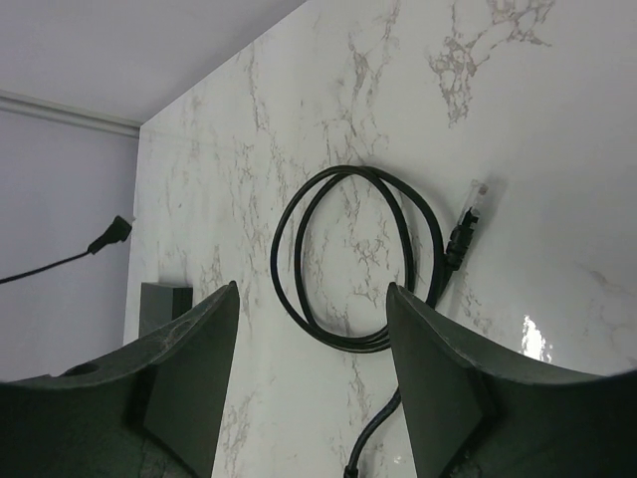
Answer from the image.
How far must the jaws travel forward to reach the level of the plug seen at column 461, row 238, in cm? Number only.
4.5

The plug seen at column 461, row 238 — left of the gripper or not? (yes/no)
no

